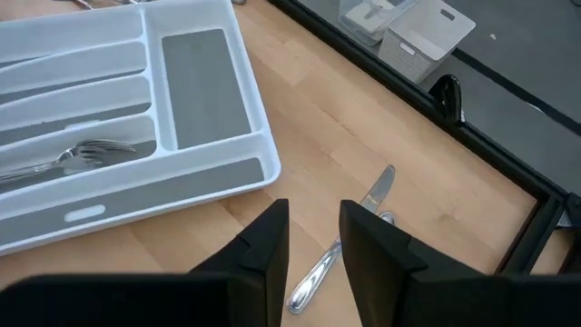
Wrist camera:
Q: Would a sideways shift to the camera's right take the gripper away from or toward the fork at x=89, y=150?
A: Away from
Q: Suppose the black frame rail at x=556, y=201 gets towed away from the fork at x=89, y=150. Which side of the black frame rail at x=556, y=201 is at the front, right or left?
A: Right
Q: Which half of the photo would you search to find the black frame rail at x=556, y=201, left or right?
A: Right
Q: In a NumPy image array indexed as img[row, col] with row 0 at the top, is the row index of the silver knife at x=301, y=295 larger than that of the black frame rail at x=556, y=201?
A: Yes
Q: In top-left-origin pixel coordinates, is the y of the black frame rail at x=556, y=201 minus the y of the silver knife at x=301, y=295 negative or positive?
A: Negative
